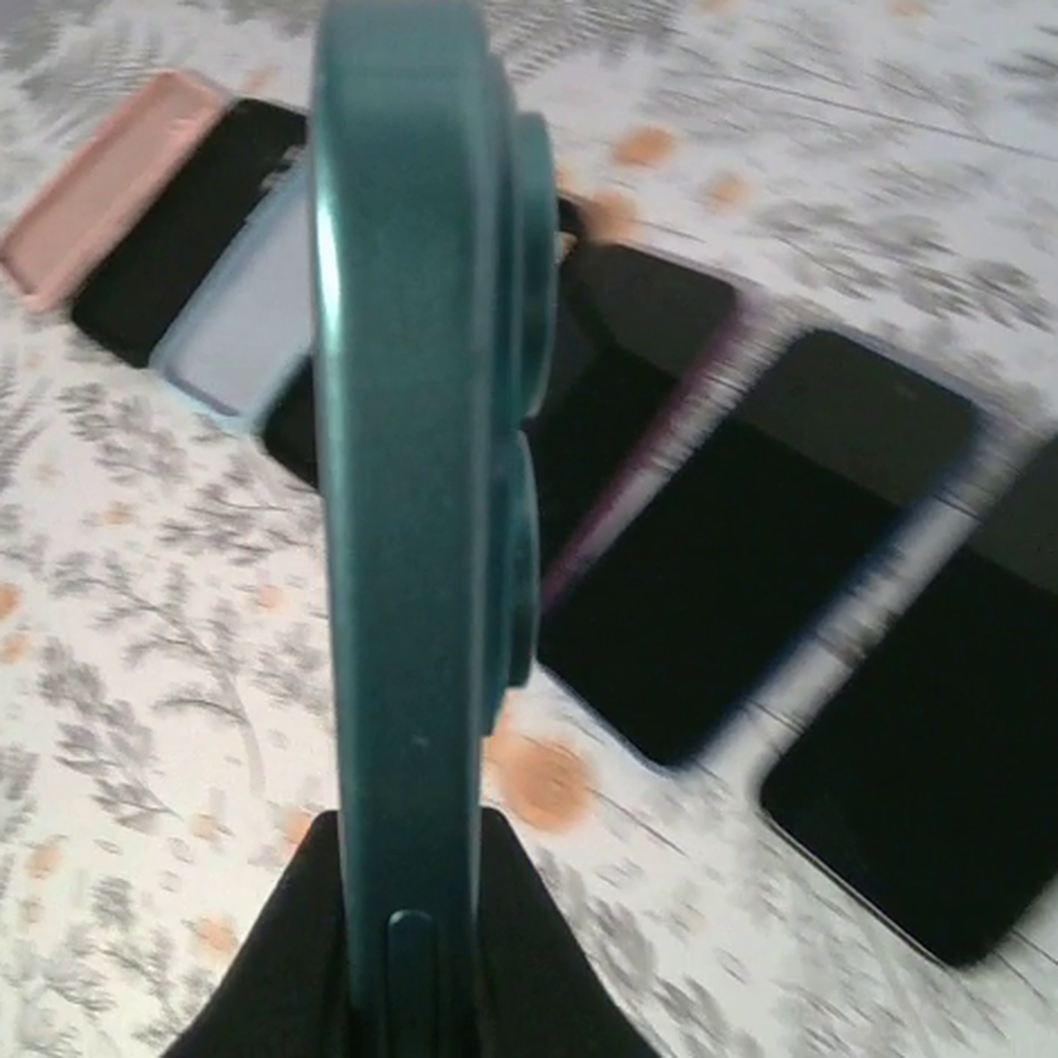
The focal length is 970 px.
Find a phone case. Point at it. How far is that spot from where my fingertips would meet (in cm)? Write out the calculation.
Where the fingertips would meet: at (424, 872), depth ≈ 9.5 cm
Phone case: at (118, 169), depth ≈ 54.2 cm
Ahead = object depth − fingertip depth = 54.2 − 9.5 = 44.7 cm
Right of the fingertips ≈ -16.3 cm
Down from the fingertips ≈ -23.6 cm
Total distance = √(ahead² + right² + down²) = √(44.7² + (-16.3)² + (-23.6)²) = 53.1 cm
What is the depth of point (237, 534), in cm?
40.1
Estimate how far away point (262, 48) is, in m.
0.532
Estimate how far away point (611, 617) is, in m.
0.311
